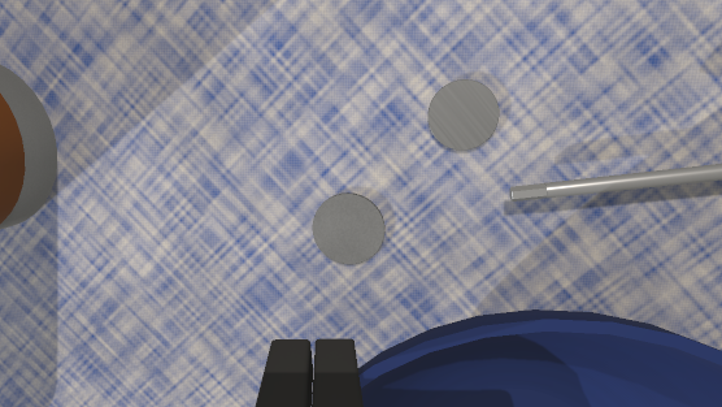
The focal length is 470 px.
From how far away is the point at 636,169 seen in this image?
0.148 metres

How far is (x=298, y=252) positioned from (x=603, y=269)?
103 mm

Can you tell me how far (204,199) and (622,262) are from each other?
0.144m

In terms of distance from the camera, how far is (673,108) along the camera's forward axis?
0.144m

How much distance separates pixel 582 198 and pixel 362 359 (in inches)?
3.70

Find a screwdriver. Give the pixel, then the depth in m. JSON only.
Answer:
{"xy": [636, 181], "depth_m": 0.138}

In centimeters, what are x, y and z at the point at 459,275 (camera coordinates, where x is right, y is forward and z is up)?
(3.4, 16.1, -2.5)

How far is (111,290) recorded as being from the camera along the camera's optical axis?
17.8cm

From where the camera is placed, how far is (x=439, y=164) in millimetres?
155

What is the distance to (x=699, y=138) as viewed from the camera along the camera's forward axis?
0.475ft

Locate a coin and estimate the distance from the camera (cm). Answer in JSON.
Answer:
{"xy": [348, 228], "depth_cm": 16.0}

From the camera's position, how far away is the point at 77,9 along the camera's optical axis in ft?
0.519

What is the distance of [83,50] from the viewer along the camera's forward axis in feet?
0.527

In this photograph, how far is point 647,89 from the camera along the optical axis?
14.4 cm

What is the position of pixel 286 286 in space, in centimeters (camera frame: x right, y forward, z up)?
(-2.7, 17.0, -3.1)

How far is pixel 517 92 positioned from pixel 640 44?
0.121 ft
